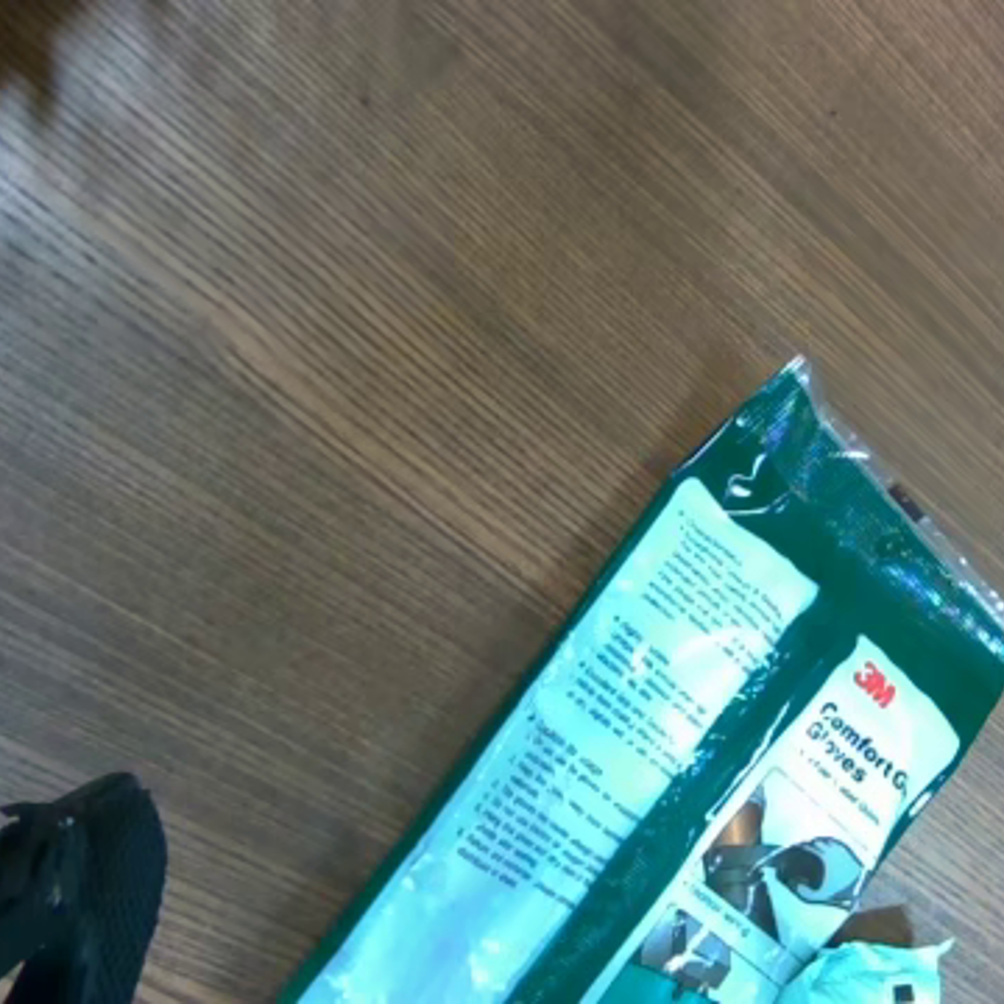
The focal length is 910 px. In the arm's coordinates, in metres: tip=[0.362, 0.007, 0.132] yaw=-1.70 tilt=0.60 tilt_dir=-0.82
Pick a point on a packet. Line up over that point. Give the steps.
Packet: at (648, 840)
Going straight down, the gripper lands at: (399, 633)
Offset right in the picture ≈ 0.065 m
Offset up in the picture ≈ -0.058 m
Picture right, in the arm's axes = (cos(yaw), sin(yaw)) = (cos(-1.70), sin(-1.70)) = (-0.129, -0.992)
Picture up, in the arm's axes = (-sin(yaw), cos(yaw)) = (0.992, -0.129)
Move = offset right × picture right + offset up × picture up = 0.065 × (-0.129, -0.992) + (-0.058) × (0.992, -0.129) = (-0.066, -0.057) m
Target = tip + move = (0.362, 0.007) + (-0.066, -0.057) = (0.296, -0.050) m
Distance to move = √((-0.066)² + (-0.057)²) = 0.087 m
Already lined up (within 0.02 m)? 0.087 ≥ 0.02, so no
